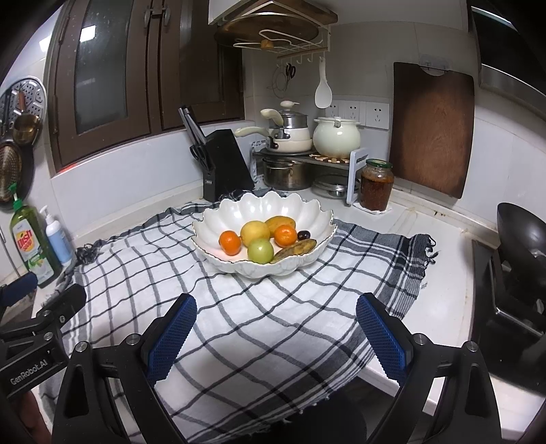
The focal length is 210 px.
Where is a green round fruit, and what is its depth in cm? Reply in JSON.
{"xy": [260, 248], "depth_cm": 36.9}
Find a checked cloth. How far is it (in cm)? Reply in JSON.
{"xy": [270, 346], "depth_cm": 25.5}
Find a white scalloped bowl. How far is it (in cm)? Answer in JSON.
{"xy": [232, 214], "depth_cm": 50.6}
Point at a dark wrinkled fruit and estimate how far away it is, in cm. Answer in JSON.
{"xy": [304, 235], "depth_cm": 43.1}
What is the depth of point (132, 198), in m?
0.556
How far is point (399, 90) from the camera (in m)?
0.450
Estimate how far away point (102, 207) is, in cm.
48.3
